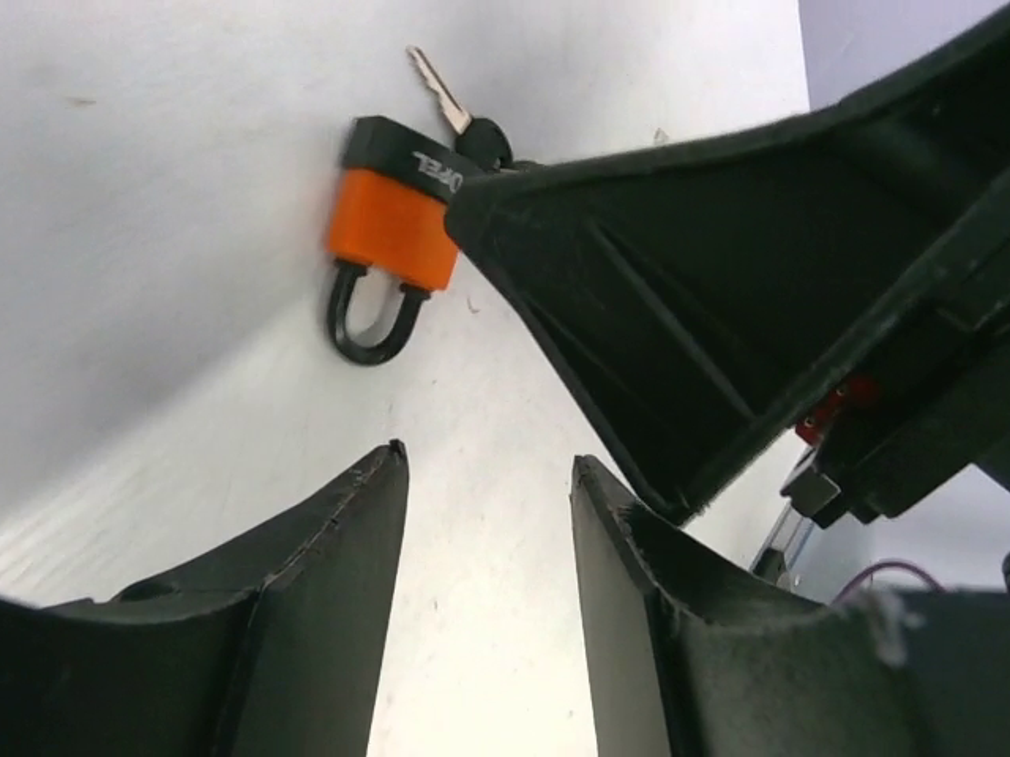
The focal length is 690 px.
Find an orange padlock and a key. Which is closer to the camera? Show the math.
Orange padlock: pixel (403, 177), depth ≈ 20.6 cm
Key: pixel (491, 142), depth ≈ 24.7 cm
Depths: 20.6 < 24.7
Closer to the camera: orange padlock
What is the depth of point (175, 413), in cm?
18.7
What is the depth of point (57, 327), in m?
0.16
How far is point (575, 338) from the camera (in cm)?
12.3
